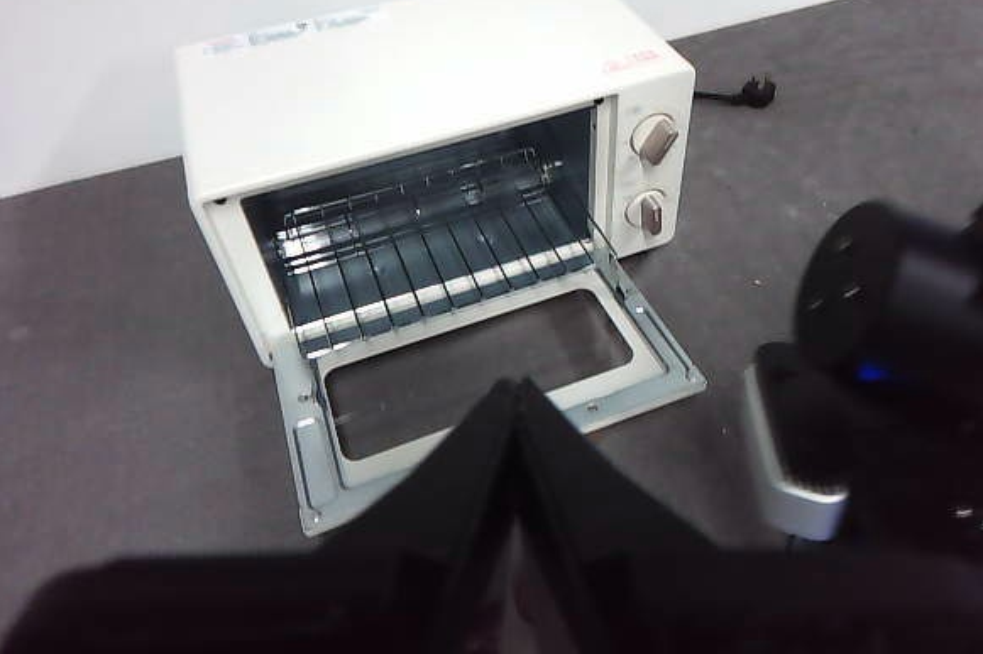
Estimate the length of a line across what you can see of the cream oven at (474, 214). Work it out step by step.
True size ~ 35.6 cm
Edges: (232, 298), (686, 142)
Apparent size = sqrt((686 - 232)**2 + (298 - 142)**2) = 480 px
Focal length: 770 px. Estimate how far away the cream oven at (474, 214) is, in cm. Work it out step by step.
Depth = focal length * true size / apparent size = 770 * 35.6 / 480 = 57.1 cm
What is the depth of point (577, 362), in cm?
62.5
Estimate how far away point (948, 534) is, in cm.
27.9
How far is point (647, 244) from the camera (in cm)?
67.0
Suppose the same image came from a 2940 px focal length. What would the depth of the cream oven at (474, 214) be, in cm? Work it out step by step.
Depth = focal length * true size / apparent size = 2940 * 35.6 / 480 = 218.1 cm
